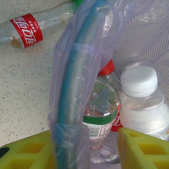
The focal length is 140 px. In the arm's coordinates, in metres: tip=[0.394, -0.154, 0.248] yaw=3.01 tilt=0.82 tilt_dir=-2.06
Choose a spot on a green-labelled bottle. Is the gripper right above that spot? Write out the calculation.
Green-labelled bottle: at (99, 116)
Spot straight below the gripper: (56, 127)
Offset right in the image: about 0.025 m
Offset up in the image: about 0.014 m
Image right, in the arm's axes = (cos(yaw), sin(yaw)) = (cos(3.01), sin(3.01)) = (-0.991, 0.131)
Image up, in the arm's axes = (-sin(yaw), cos(yaw)) = (-0.131, -0.991)
Move = offset right * image right + offset up * image up = 0.025 * (-0.991, 0.131) + 0.014 * (-0.131, -0.991) = (-0.027, -0.011) m
Target = tip + move = (0.394, -0.154) + (-0.027, -0.011) = (0.367, -0.165) m
Length of the move = sqrt((-0.027)^2 + (-0.011)^2) = 0.029 m
Lined up (within 0.02 m)? 0.029 >= 0.02, so no
